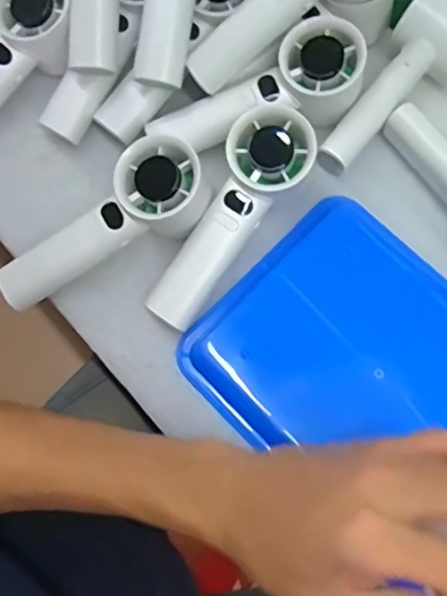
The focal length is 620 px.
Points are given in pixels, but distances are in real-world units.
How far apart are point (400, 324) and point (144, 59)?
0.805ft

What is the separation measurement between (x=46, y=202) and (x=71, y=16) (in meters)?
0.132

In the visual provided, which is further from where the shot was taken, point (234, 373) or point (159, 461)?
point (234, 373)

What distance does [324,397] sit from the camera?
386 mm

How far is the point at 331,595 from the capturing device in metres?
0.279

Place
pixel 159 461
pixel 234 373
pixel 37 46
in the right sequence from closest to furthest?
1. pixel 159 461
2. pixel 234 373
3. pixel 37 46

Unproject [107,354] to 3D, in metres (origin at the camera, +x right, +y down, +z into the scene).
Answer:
(-0.081, 0.038, 0.429)

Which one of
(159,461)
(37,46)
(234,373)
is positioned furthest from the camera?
(37,46)

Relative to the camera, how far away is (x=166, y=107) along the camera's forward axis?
0.448 metres

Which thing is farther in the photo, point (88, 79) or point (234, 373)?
point (88, 79)

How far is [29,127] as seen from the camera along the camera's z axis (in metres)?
0.452

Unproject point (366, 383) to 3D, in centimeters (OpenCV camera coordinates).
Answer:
(8.9, 5.3, 38.7)

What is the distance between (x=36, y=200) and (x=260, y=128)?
0.179m

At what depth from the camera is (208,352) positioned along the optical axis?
0.397 m

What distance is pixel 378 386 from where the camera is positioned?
387mm

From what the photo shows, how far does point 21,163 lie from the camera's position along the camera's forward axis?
0.455 metres

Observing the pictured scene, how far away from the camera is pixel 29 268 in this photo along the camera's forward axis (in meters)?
0.415

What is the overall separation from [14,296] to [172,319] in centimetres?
10.8

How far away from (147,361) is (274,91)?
208mm

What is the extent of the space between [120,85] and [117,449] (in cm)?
25.2

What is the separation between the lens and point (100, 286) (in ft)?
1.396

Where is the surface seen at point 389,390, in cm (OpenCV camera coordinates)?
(10.3, 5.7, 38.7)

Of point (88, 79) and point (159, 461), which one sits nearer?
point (159, 461)
